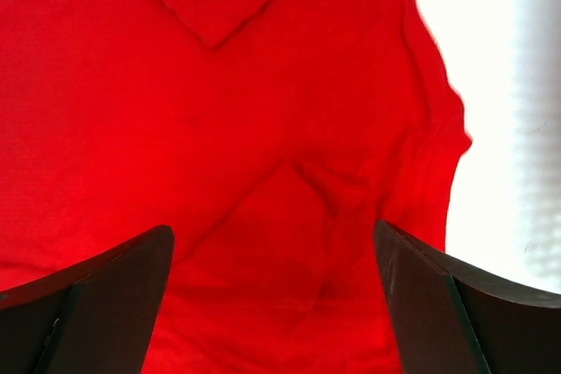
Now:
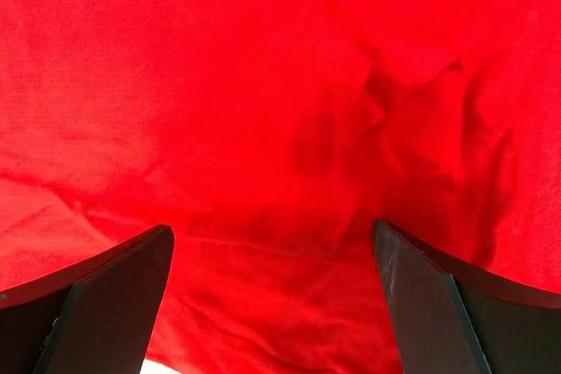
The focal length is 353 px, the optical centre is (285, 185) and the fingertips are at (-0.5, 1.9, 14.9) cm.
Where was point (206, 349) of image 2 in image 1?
out of view
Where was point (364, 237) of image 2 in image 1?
[330, 293]
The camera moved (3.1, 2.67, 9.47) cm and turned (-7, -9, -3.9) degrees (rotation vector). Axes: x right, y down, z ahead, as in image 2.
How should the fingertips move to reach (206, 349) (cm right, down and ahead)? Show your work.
Match in image 1: out of view, so can't triangulate
Depth by eye ~ 19.6 cm
Right of the camera = (x - centre x) * depth / focal length = (206 - 285) * 19.6 / 353 = -4.4 cm
Down from the camera = (y - centre y) * depth / focal length = (349 - 185) * 19.6 / 353 = 9.1 cm
Offset = (right, down, depth) - fingertips = (-4.4, 9.1, 19.6) - (-0.5, 1.9, 14.9) = (-3.9, 7.2, 4.7) cm
Between the fingers? no
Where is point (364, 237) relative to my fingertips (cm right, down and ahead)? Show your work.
Match in image 1: (330, 293)
Lens distortion: small, but the point shifts too little to triangulate reliably
Depth by eye ~ 15.2 cm
Right of the camera = (x - centre x) * depth / focal length = (364 - 285) * 15.2 / 353 = 3.4 cm
Down from the camera = (y - centre y) * depth / focal length = (237 - 185) * 15.2 / 353 = 2.2 cm
Offset = (right, down, depth) - fingertips = (3.4, 2.2, 15.2) - (-0.5, 1.9, 14.9) = (3.9, 0.3, 0.3) cm
Between the fingers? maybe
